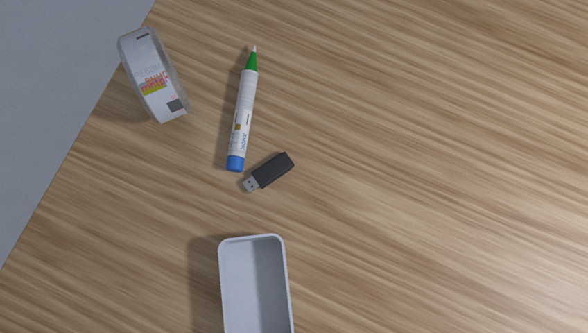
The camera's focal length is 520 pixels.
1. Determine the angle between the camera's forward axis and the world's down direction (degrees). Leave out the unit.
13
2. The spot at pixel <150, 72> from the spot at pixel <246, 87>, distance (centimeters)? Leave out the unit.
10
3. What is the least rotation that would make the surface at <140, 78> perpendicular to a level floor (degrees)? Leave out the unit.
68
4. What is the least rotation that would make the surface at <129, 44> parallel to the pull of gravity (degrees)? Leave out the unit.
68
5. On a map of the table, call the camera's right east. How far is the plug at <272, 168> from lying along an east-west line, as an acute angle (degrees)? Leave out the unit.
35
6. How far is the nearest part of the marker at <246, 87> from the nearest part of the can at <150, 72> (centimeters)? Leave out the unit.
4
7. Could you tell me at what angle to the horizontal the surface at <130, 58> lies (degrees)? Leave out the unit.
2
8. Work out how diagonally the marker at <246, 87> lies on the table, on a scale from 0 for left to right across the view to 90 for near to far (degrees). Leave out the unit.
82
